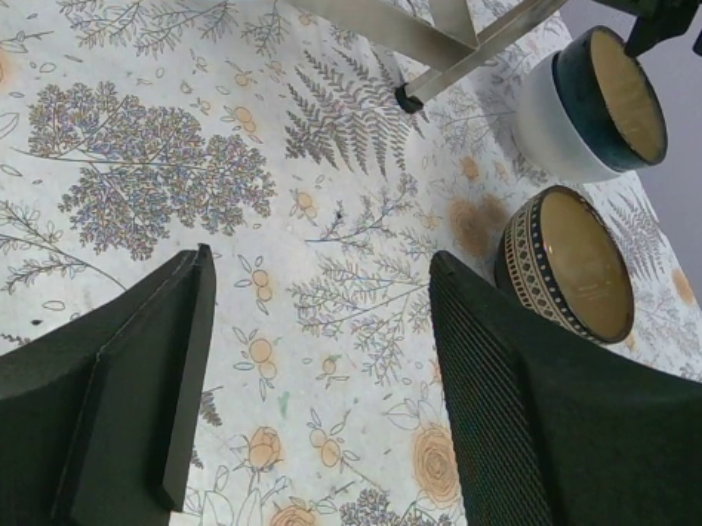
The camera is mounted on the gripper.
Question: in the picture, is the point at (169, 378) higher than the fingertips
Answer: No.

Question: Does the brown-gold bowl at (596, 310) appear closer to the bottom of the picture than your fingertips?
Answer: Yes.

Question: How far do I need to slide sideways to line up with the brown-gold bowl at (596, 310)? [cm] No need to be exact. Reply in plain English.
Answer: To be in line with the brown-gold bowl at (596, 310), the fingertips should slide 19 centimeters right.

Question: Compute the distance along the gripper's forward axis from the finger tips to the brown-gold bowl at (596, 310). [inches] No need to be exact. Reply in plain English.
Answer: Looking down the gripper's axis, the fingertips are behind the brown-gold bowl at (596, 310) by 5 inches.

